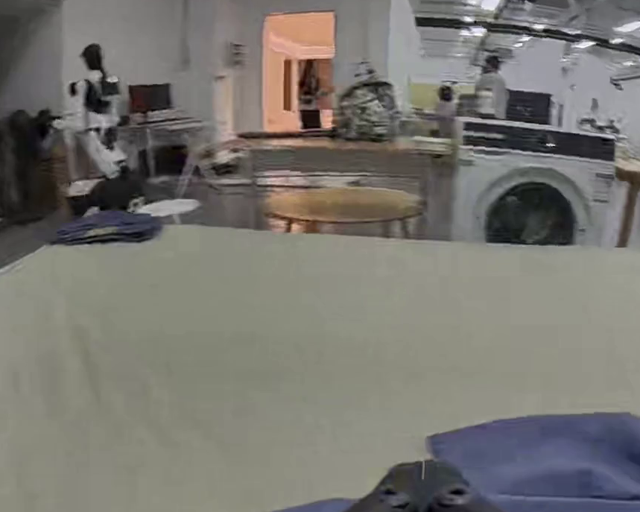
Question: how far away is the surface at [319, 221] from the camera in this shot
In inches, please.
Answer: 67.2 in

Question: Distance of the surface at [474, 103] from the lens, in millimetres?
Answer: 5096 mm

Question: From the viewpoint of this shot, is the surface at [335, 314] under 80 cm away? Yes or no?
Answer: Yes

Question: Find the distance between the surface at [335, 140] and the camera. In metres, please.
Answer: 1.720 m

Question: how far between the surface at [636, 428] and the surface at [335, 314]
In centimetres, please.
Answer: 44.6 cm

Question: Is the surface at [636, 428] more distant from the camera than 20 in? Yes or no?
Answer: No

